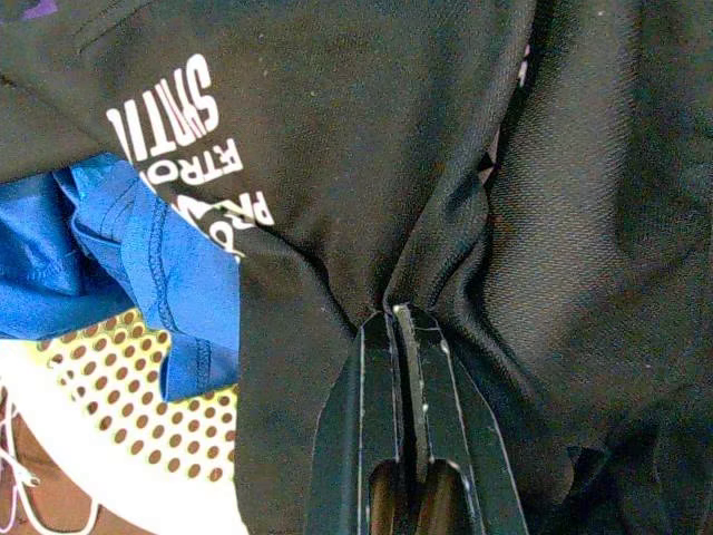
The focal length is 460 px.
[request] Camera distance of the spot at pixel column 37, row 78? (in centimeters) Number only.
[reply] 13.1
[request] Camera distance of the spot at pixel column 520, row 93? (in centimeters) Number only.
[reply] 8.8
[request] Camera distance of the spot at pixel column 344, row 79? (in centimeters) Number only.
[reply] 9.7
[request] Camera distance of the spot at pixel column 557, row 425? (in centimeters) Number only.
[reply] 9.6
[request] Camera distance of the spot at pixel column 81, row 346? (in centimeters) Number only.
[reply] 23.0
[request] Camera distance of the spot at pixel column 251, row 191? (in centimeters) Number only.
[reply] 11.8
